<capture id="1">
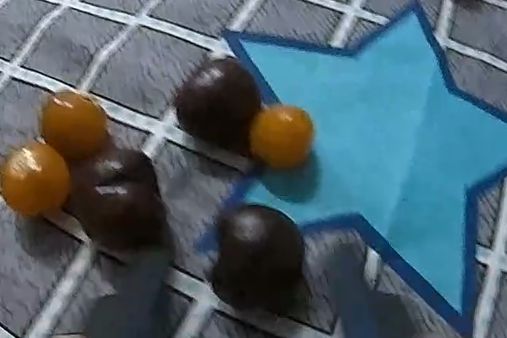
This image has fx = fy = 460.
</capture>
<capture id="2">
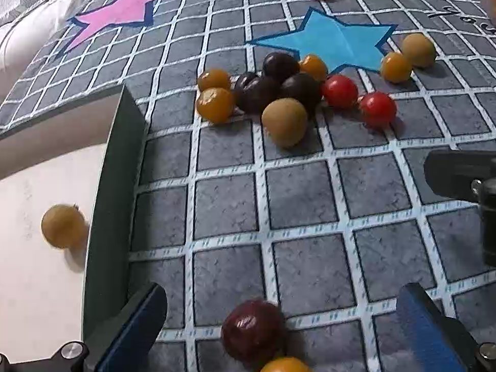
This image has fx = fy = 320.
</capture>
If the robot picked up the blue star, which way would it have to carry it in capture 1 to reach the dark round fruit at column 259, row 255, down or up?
Down
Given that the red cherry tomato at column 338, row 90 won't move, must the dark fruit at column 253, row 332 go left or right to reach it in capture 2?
Right
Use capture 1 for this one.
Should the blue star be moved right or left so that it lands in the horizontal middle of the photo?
Left
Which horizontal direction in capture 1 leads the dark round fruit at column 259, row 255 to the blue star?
Right
